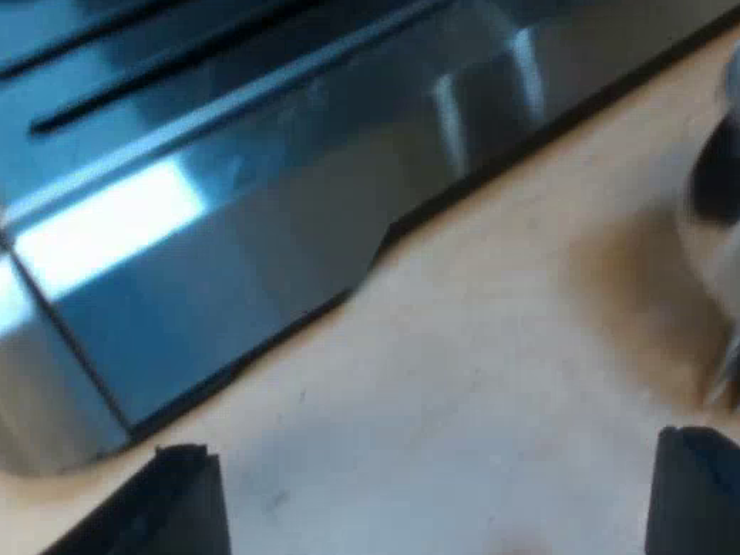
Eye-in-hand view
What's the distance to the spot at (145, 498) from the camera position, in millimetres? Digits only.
101

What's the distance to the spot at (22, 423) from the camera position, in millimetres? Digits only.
152

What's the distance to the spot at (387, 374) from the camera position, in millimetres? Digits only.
193

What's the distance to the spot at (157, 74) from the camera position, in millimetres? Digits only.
163

